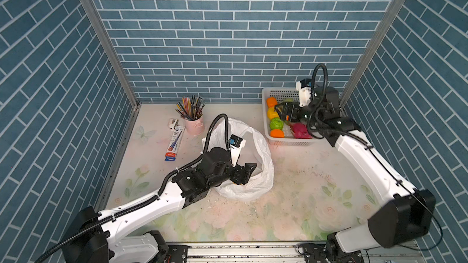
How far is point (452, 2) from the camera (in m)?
0.652
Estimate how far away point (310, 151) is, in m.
1.031
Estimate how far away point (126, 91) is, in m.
1.180
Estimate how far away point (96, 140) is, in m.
0.916
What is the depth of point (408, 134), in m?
0.805
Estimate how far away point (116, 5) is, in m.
0.866
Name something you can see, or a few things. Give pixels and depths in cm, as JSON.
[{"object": "coloured pencils bundle", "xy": [187, 107], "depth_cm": 103.0}]
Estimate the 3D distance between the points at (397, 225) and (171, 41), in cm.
99.2
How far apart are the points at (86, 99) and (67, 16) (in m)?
0.293
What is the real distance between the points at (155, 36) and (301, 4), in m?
0.630
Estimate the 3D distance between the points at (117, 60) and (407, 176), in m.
1.324
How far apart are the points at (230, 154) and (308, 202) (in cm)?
46.4
